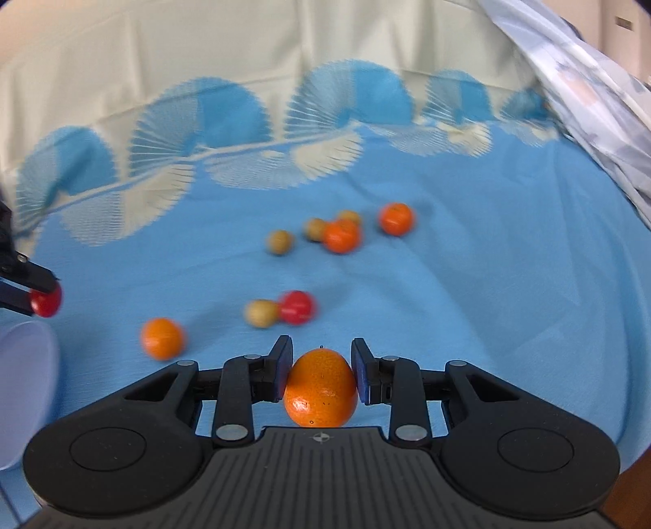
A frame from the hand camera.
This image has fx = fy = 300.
[request] Can you see whether the surface at 109,344 or the orange near 321,390 is farther from the camera? Reply in plain English.
[reply] The surface at 109,344 is the farther one.
[request] How far off is the surface at 367,53 from the orange near 321,390? Reply in plain English.
[reply] About 59.7 cm apart.
[request] From where this photo was taken, how far away is the surface at 340,407? Reply in plain English.
[reply] I'd estimate 10.7 cm.
[request] What is the depth value of the surface at 526,413? Reply in plain English.
[reply] The surface at 526,413 sits about 5.6 cm away.
[request] Using depth, how far is the surface at 544,196 from the surface at 418,213? Reply in plain English.
[reply] roughly 22.2 cm
[request] For the surface at 81,119 and the surface at 367,53, which is farther from the camera? Reply in plain English.
[reply] The more distant is the surface at 367,53.
